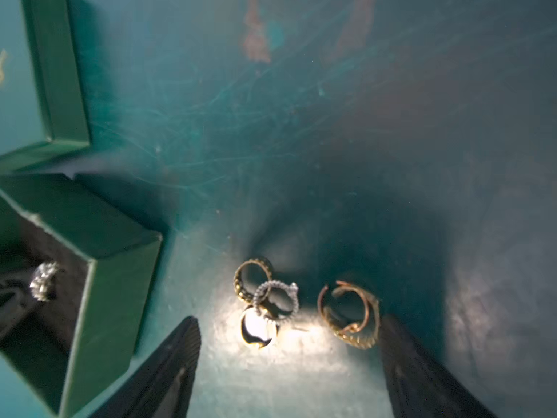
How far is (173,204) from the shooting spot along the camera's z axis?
4.91 inches

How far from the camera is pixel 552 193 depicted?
0.251 ft

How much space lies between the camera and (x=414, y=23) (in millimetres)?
84

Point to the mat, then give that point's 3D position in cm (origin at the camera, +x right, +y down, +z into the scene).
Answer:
(427,138), at (5.4, -2.4, 8.6)

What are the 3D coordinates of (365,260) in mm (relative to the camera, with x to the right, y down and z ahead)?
(35, 19, 97)

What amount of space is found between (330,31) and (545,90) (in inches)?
2.88

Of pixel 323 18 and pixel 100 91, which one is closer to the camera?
pixel 323 18

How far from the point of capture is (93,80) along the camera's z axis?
0.135 metres

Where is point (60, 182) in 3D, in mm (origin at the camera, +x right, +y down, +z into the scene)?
(-121, -14, 137)

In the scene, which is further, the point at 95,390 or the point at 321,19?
the point at 95,390

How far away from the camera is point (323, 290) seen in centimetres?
10.3

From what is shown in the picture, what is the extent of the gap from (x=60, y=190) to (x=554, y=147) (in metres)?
0.210

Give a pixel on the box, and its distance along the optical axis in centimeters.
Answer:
(112, 274), 10.7 centimeters

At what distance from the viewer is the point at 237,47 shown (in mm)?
106

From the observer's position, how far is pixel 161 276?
5.19 inches

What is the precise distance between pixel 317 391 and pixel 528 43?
0.142m

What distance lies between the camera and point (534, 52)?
7.4cm

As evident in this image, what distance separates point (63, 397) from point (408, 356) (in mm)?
140

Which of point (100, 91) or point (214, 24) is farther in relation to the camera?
point (100, 91)
